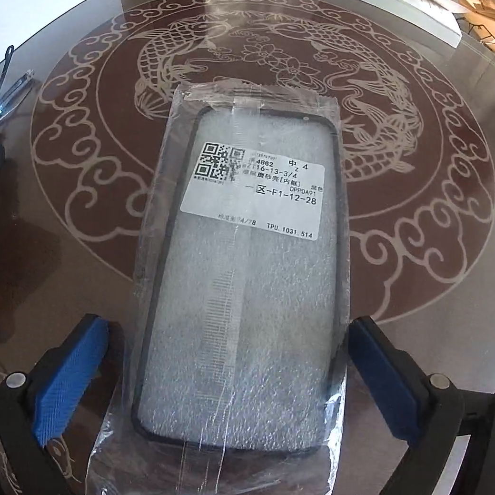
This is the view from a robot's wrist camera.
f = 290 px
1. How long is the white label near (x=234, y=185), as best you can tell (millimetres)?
58
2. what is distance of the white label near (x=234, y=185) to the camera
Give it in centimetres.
12.4
